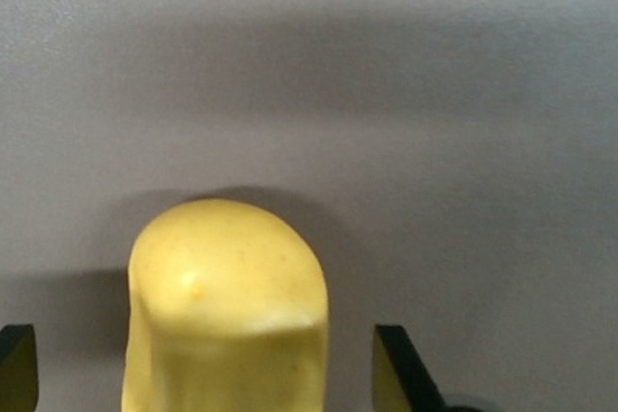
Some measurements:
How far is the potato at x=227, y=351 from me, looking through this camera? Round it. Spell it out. Fifteen centimetres
